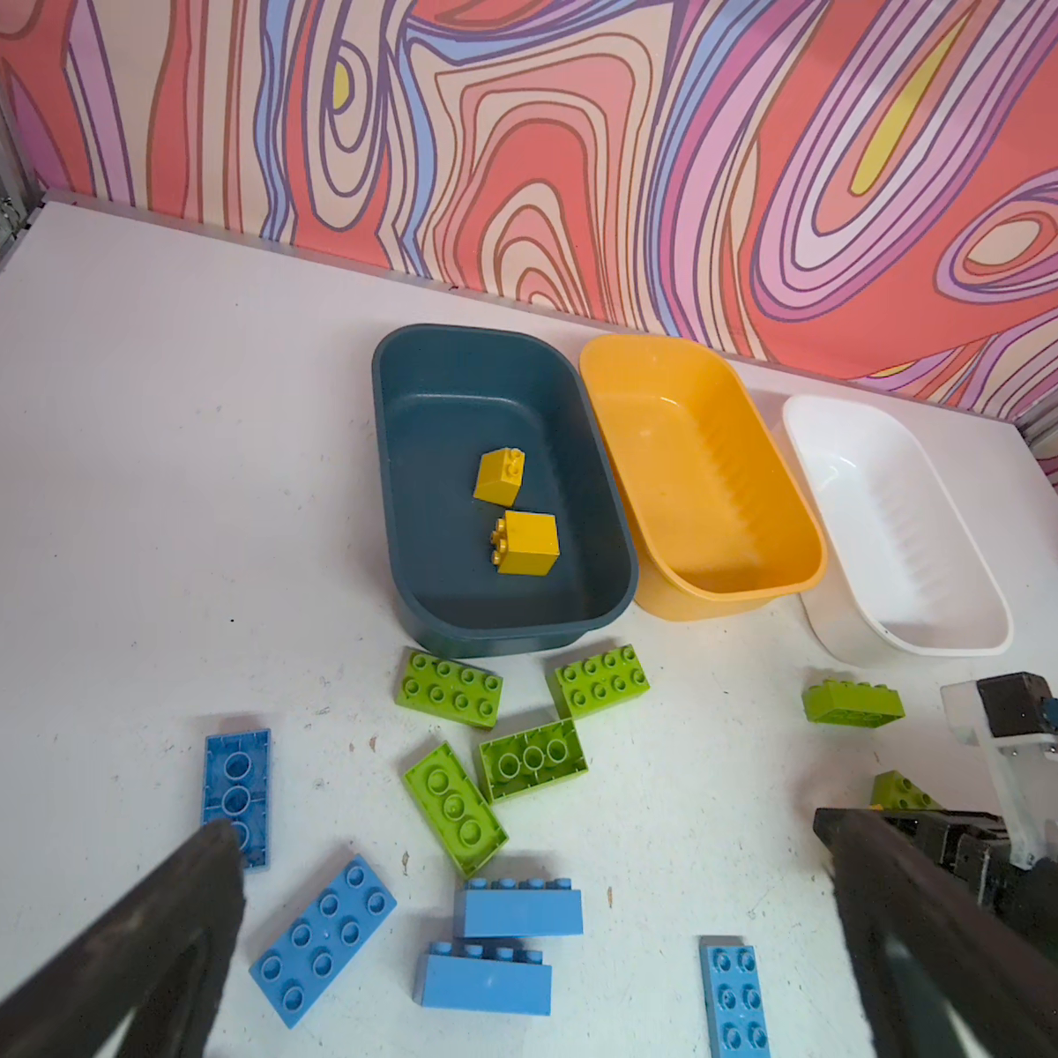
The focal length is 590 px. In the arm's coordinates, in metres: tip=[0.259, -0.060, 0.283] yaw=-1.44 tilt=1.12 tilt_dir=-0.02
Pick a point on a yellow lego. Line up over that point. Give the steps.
Yellow lego: at (527, 538)
Spot straight below the gripper: (365, 946)
Error right in the image ~ 0.076 m
Error up in the image ~ 0.226 m
Image right, in the arm's axes = (cos(yaw), sin(yaw)) = (cos(-1.44), sin(-1.44)) = (0.130, -0.991)
Image up, in the arm's axes = (-sin(yaw), cos(yaw)) = (0.991, 0.130)
Move = error right * image right + error up * image up = 0.076 * (0.130, -0.991) + 0.226 * (0.991, 0.130) = (0.234, -0.046) m
Target = tip + move = (0.259, -0.060) + (0.234, -0.046) = (0.493, -0.106) m
Length of the move = sqrt(0.234**2 + (-0.046)**2) = 0.238 m
Already lined up (within 0.02 m)? 0.238 >= 0.02, so no
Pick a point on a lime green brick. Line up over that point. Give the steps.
Lime green brick: at (463, 821)
Spot straight below the gripper: (365, 946)
Error right in the image ~ 0.048 m
Error up in the image ~ 0.057 m
Image right, in the arm's axes = (cos(yaw), sin(yaw)) = (cos(-1.44), sin(-1.44)) = (0.130, -0.991)
Image up, in the arm's axes = (-sin(yaw), cos(yaw)) = (0.991, 0.130)
Move = error right * image right + error up * image up = 0.048 * (0.130, -0.991) + 0.057 * (0.991, 0.130) = (0.063, -0.040) m
Target = tip + move = (0.259, -0.060) + (0.063, -0.040) = (0.322, -0.100) m
Length of the move = sqrt(0.063**2 + (-0.040)**2) = 0.075 m
Already lined up (within 0.02 m)? 0.075 >= 0.02, so no
